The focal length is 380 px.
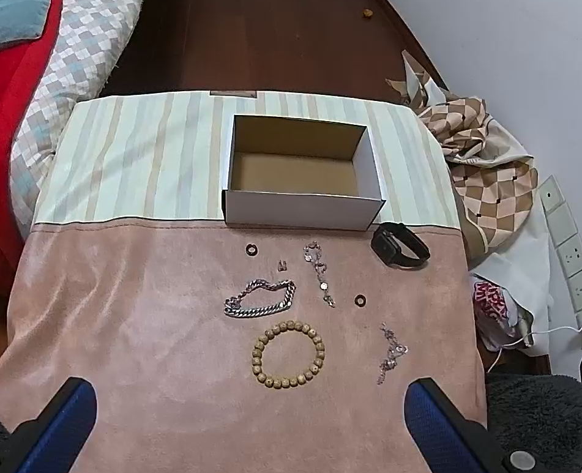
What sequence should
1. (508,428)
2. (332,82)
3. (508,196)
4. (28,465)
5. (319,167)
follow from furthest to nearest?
(332,82) → (508,196) → (319,167) → (508,428) → (28,465)

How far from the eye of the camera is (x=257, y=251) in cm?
42.9

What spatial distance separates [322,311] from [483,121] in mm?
776

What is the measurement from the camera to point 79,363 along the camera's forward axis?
0.332 metres

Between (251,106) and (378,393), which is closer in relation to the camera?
(378,393)

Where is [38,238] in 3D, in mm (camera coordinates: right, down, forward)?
(-311, -4, 389)

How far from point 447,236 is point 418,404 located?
42.3cm

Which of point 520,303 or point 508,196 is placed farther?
point 508,196

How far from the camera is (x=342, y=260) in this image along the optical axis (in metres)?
0.439

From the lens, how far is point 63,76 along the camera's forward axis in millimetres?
518

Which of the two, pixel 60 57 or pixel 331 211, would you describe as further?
pixel 60 57

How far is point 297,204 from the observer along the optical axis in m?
0.406

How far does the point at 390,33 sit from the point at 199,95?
1417 millimetres

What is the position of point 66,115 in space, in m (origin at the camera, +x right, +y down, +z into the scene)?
(-0.351, -0.204, 0.502)

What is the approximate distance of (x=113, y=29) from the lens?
0.637 metres

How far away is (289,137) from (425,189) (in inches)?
8.08

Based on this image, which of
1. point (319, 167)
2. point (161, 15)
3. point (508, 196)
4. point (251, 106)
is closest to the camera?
point (319, 167)

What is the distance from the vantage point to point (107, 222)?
1.367ft

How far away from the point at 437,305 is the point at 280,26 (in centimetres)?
144.3

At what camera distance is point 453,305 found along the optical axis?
434mm

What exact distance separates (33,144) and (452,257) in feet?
1.984

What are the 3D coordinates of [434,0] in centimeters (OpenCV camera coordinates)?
(60.0, -95.2, 121.7)

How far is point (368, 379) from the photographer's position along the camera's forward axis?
37.6cm
